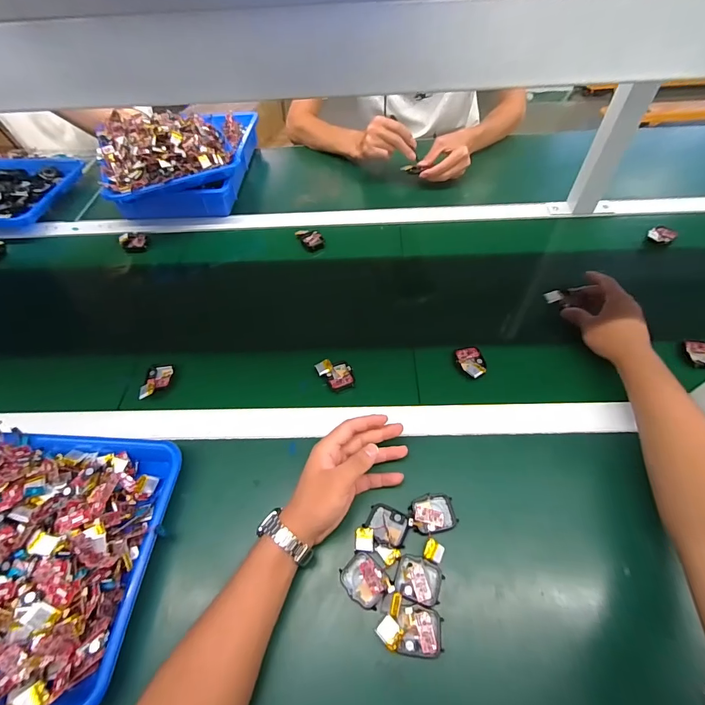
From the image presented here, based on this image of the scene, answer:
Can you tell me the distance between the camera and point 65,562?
36.8 cm

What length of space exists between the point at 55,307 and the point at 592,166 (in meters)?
1.12

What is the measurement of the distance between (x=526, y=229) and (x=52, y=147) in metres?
1.17

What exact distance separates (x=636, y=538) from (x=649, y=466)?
74 millimetres

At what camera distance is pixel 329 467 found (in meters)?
0.39

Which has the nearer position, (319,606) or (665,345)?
(319,606)

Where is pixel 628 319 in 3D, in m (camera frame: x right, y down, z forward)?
(0.350, -0.042, 0.479)

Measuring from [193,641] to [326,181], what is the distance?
0.82 m

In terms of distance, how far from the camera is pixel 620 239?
2.257ft

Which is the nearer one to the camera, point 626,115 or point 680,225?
point 626,115

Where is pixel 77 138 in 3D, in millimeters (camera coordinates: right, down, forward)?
(-698, -544, 961)

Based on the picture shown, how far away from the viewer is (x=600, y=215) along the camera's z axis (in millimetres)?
705

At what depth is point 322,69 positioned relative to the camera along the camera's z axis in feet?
0.71

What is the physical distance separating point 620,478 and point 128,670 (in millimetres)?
516

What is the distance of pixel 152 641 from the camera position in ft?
1.18

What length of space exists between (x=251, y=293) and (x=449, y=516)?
22.98 inches

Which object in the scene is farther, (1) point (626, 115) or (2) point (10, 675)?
(1) point (626, 115)

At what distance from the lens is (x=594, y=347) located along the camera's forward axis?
0.49 metres

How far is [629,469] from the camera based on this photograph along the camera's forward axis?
40.7 centimetres

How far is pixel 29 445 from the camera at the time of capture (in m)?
0.45

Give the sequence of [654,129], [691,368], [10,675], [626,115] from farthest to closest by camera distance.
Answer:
[654,129] → [626,115] → [691,368] → [10,675]

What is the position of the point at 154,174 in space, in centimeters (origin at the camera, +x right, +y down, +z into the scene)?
(-35.1, -31.5, 67.1)

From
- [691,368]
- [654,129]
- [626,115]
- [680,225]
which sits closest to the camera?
[691,368]
